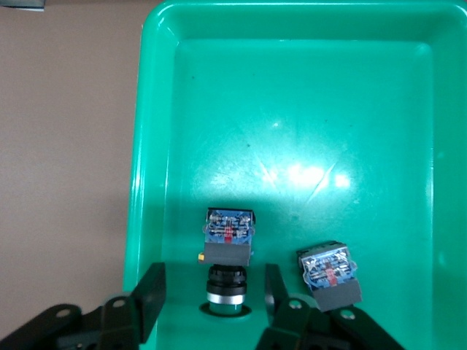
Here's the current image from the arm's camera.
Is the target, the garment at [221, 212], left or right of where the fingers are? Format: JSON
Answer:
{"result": null}
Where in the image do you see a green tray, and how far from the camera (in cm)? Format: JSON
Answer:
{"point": [292, 109], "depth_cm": 23.0}
